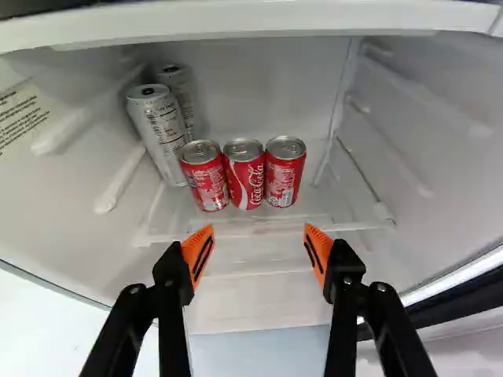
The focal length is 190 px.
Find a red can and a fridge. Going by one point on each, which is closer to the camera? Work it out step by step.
Red can: pixel (244, 153), depth ≈ 25.0 cm
Fridge: pixel (387, 86), depth ≈ 28.5 cm
Comparison: 25.0 < 28.5
Closer: red can
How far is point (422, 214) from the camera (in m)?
0.24
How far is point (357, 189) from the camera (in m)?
0.37
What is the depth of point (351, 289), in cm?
11.4
